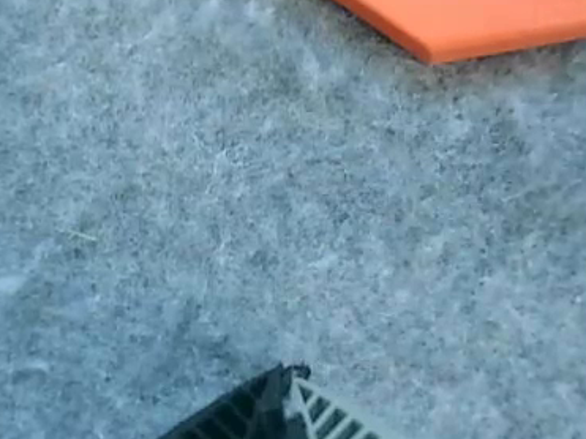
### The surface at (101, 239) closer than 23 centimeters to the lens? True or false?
True.

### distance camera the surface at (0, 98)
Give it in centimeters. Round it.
15 centimeters.

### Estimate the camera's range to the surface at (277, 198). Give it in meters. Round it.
0.14 meters.

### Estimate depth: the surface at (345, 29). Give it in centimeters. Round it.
15 centimeters.

